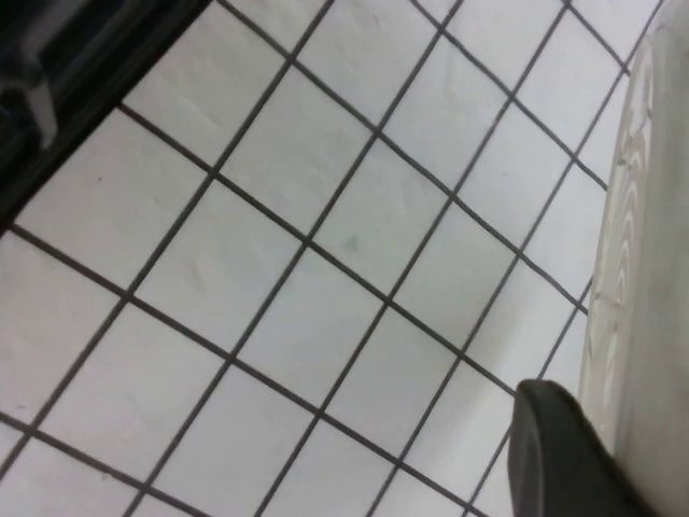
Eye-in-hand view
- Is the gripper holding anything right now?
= No object can be seen in the gripper's grasp.
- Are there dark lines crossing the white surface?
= Yes, they form a grid.
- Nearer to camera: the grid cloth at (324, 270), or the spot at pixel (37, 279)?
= spot at pixel (37, 279)
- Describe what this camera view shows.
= The view is mostly a white surface crossed by dark lines that form a grid. A dark, blurry object fills the upper left corner, and a large pale piece with a ridged side runs down the right edge. Next to the pale piece, at the bottom right, is a dark grey rounded part.
